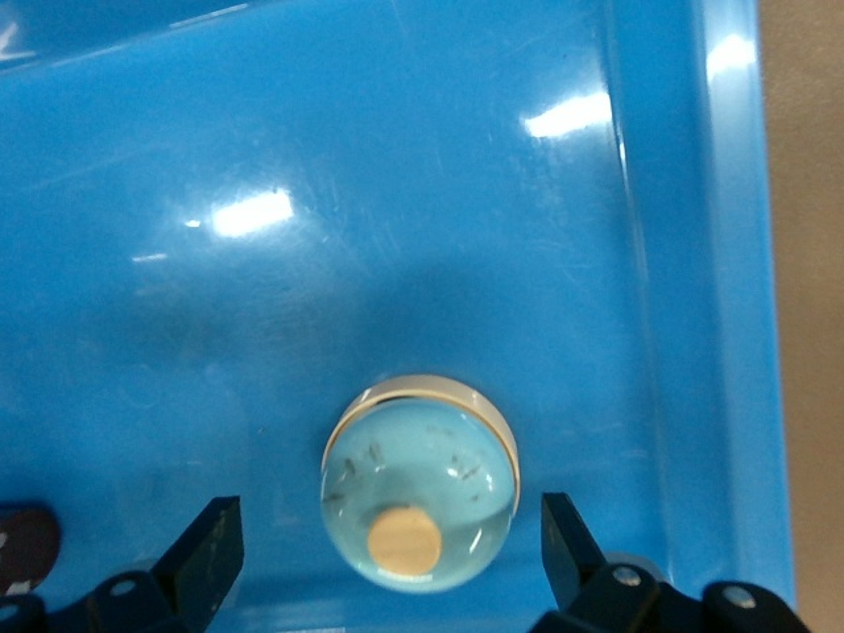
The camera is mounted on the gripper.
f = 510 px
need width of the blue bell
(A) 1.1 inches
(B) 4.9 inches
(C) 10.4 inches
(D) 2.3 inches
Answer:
D
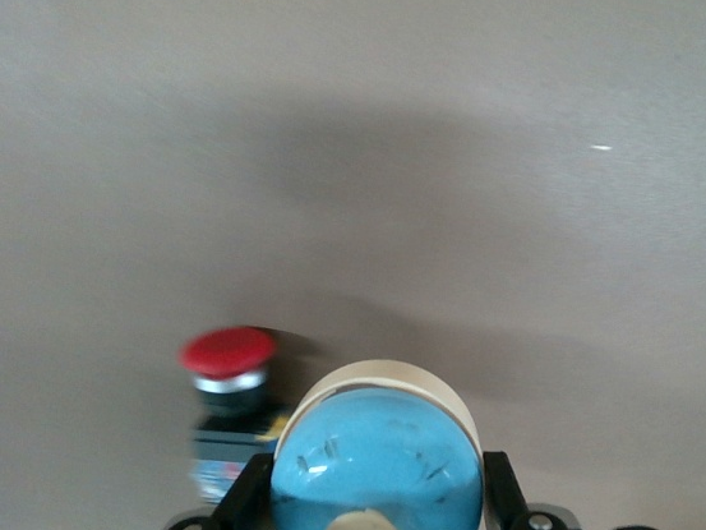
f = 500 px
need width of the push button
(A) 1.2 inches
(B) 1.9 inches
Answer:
A
